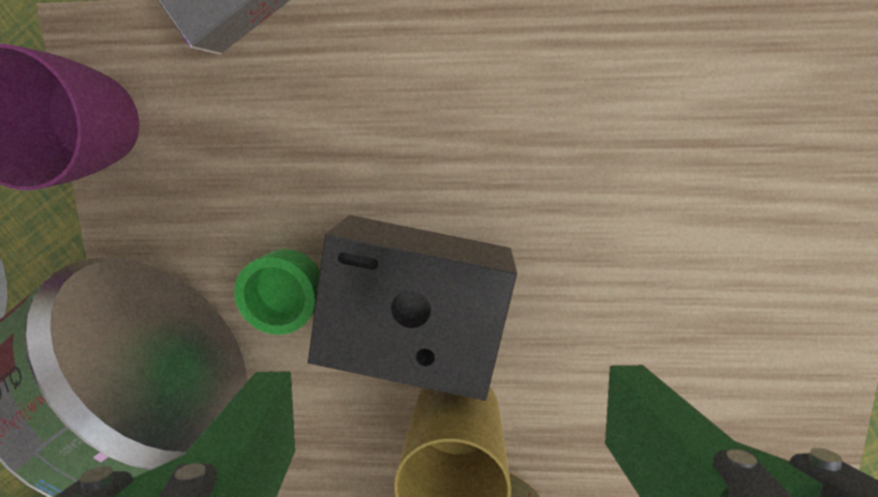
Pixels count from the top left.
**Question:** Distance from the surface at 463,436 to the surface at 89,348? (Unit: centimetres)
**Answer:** 12.3 centimetres

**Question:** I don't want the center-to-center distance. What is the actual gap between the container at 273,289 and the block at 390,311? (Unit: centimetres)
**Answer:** 0.5 centimetres

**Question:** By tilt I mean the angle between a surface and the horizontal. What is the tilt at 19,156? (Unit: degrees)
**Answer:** 83°

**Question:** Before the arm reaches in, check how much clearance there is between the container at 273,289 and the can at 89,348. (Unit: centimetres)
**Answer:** 1.5 centimetres

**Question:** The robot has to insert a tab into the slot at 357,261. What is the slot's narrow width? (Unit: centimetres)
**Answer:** 0.4 centimetres

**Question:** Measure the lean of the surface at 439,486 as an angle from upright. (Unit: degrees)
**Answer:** 2°

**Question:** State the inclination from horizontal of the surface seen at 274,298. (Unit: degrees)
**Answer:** 0°

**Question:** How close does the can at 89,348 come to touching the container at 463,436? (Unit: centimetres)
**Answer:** 6.2 centimetres

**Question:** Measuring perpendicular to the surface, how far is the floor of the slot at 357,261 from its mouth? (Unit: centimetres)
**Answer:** 0.6 centimetres

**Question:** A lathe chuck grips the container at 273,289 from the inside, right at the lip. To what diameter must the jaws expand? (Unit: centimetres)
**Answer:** 2.5 centimetres

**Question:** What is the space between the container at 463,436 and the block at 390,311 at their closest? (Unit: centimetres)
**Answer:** 0.7 centimetres

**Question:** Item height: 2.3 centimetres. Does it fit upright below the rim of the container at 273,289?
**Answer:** No

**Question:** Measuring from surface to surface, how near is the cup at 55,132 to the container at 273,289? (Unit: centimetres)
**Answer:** 6.3 centimetres

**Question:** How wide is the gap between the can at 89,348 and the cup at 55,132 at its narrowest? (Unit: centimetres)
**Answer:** 2.7 centimetres

